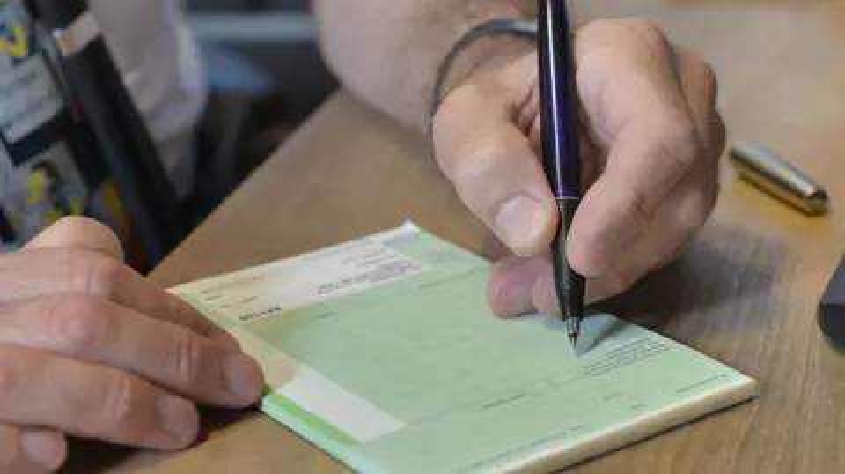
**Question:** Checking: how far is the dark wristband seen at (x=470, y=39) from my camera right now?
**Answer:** That's 25.4 in.

